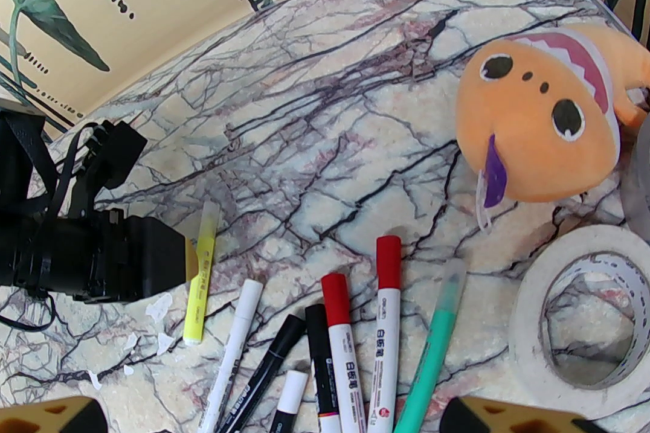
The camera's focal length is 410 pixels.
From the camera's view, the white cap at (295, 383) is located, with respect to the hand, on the right.
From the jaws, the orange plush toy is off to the right as seen in the photo.
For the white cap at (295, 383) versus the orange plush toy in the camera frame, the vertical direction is down.
